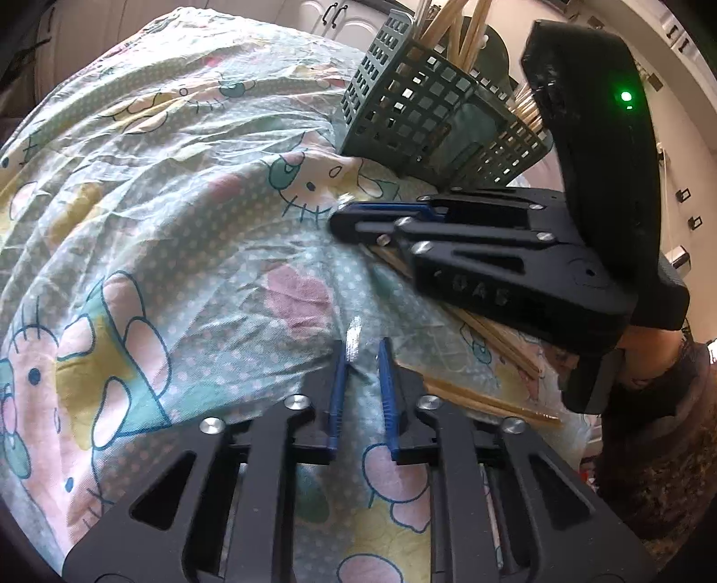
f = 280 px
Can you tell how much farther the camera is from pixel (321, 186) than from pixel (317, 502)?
roughly 82 mm
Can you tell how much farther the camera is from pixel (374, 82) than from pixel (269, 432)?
roughly 81 mm
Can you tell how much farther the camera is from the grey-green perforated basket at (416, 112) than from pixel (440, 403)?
roughly 87 mm
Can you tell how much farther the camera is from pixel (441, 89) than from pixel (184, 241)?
roughly 50 mm
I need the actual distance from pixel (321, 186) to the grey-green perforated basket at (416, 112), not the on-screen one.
roughly 91 mm
